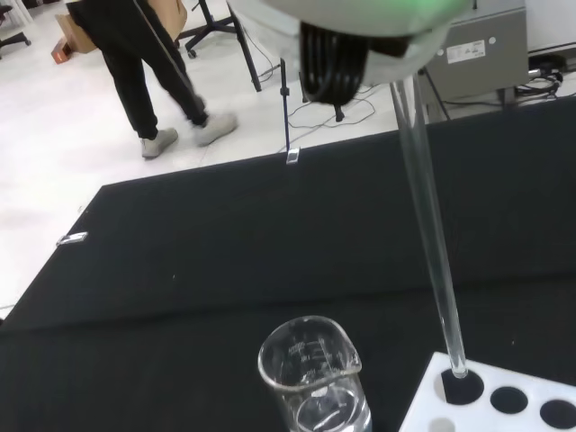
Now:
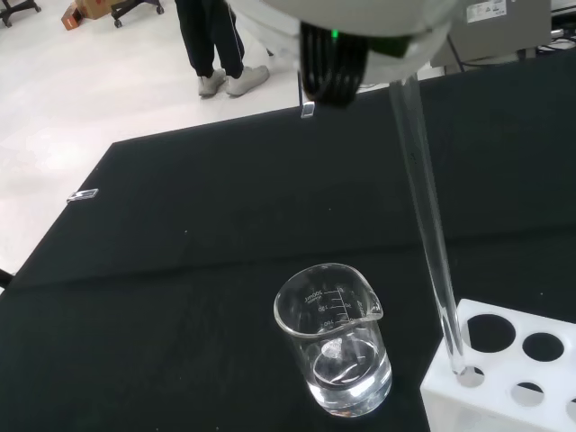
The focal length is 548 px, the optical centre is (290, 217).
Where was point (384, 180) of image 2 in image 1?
[365, 227]
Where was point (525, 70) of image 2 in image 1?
[497, 121]
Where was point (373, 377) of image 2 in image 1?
[354, 425]
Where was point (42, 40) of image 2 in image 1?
[32, 73]
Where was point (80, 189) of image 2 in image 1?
[69, 232]
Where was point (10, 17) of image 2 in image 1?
[1, 50]
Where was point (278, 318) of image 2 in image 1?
[261, 368]
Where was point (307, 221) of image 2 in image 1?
[291, 267]
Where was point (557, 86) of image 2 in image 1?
[528, 137]
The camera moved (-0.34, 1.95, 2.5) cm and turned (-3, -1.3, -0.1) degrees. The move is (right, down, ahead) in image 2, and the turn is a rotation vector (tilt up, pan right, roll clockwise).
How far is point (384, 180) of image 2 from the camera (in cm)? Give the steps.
Same point in image 1: (365, 227)
Lens distortion: small
With the camera's turn undone = (365, 227) rotated by (3, 1.3, 0.1) degrees = (378, 198)
Disparity in y = 198 - 180 = 18 px
Pixels from centre = 198 - 217 = -19 px
Depth = (focal length * move down - pixels from centre * move ahead) / disparity = (548 * 1.95 - (-19) * 2.5) / 18 = (1068.6 - (-47.5)) / 18 = 1116.1 / 18 = 62.0 cm
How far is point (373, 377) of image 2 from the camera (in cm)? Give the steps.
Same point in image 1: (354, 425)
Lens distortion: small
With the camera's turn undone = (354, 425) rotated by (3, 1.3, 0.1) degrees = (365, 393)
Disparity in y = 393 - 377 = 16 px
Pixels from centre = 393 - 217 = 176 px
Depth = (focal length * move down - pixels from centre * move ahead) / disparity = (548 * 1.95 - 176 * 2.5) / 16 = (1068.6 - 440) / 16 = 628.6 / 16 = 39.3 cm
